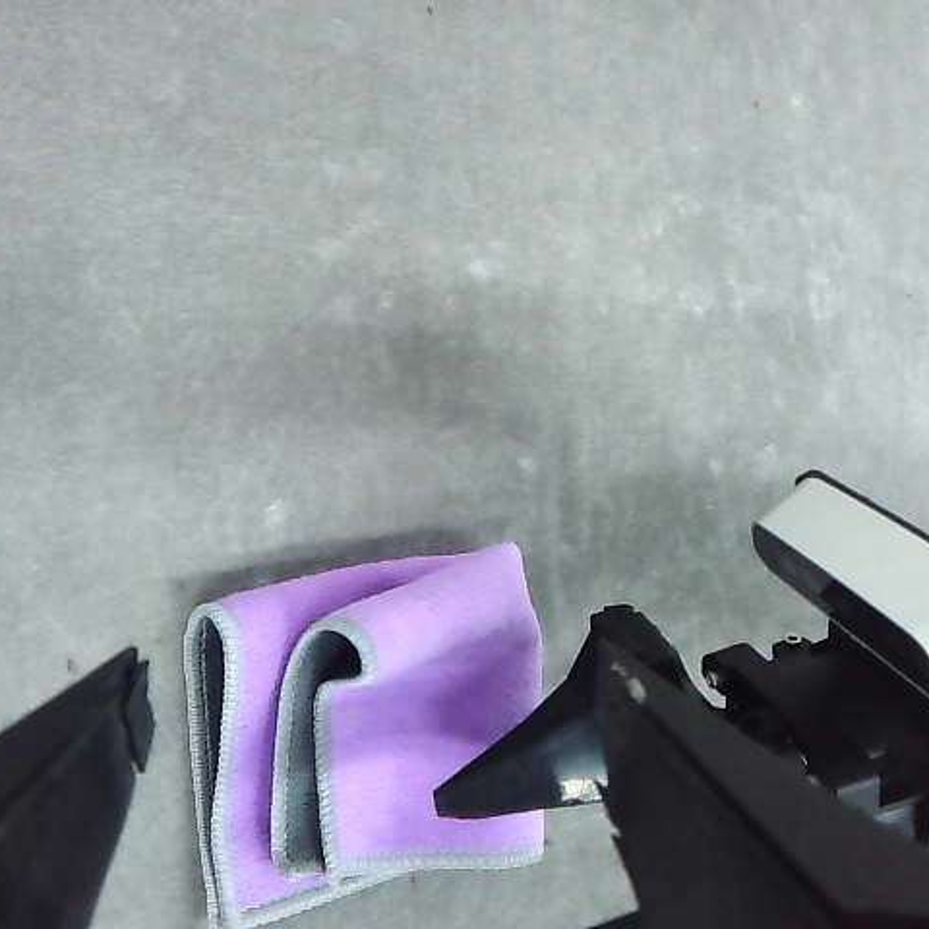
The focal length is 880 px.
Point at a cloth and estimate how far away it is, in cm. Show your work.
Pixel: (349, 686)
Endpoints: (344, 567), (390, 877)
Span in the image = √((390 - 344)² + (877 - 567)²) = 313 px
Real span ≈ 11.0 cm
Depth = focal length · real span / span in the image = 880 · 11.0 / 313 = 30.9 cm
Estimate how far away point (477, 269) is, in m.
0.388
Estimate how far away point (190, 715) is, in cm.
29.5
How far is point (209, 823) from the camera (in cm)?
29.2
